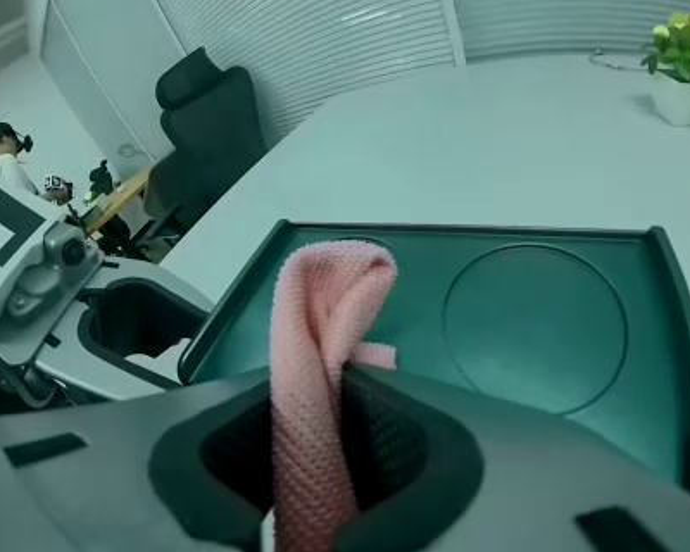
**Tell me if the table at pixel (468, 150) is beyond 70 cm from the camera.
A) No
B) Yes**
A) No

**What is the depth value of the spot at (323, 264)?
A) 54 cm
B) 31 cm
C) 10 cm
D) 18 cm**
C) 10 cm

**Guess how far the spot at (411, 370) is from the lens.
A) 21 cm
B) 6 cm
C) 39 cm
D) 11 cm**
D) 11 cm

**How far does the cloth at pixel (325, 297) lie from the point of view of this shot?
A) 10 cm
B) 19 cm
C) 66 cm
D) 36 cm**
A) 10 cm

